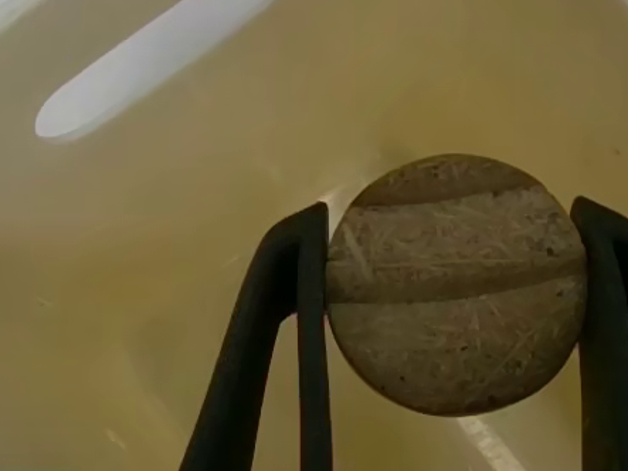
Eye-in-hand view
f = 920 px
Q1. In the actual world, pixel (253, 23) is how far from pixel (102, 94)? [inches]
A1. 4.0 inches

Q2. distance pixel (85, 97) and pixel (360, 283)
[inches]
A2. 5.5 inches

Q3. I'd like to know which is nearer the camera: pixel (102, 94) or pixel (384, 344).
A3. pixel (384, 344)

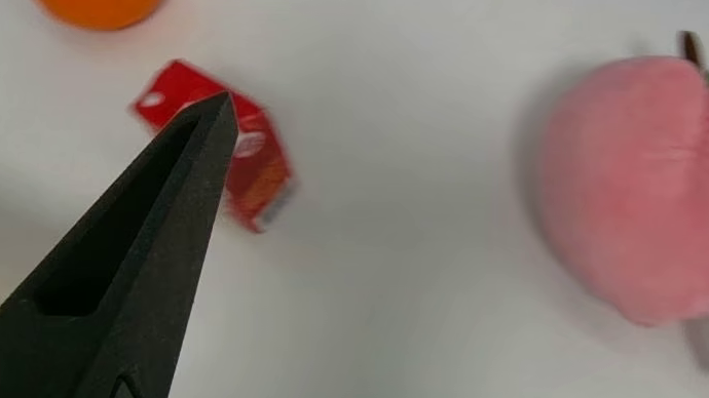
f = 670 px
Q4. In the actual world, pixel (551, 278) is how far from pixel (296, 140)? [inches]
A4. 6.0 inches

Q5. distance pixel (77, 147) and pixel (415, 308)
[inches]
A5. 7.8 inches

Q6. I'd like to know which is nearer the camera: pixel (443, 56) or pixel (559, 300).
A6. pixel (559, 300)

